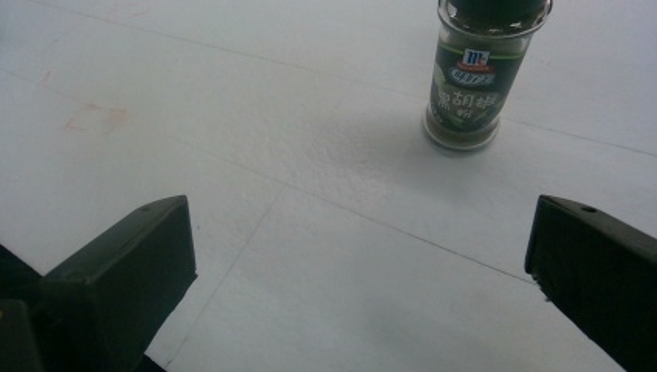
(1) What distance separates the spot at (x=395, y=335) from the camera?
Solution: 150 millimeters
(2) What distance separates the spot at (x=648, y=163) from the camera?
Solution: 173 millimeters
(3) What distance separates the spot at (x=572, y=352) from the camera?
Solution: 137 millimeters
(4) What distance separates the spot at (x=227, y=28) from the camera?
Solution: 294 millimeters
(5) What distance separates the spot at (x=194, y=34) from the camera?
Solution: 297 millimeters
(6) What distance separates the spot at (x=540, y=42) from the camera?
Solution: 229 millimeters
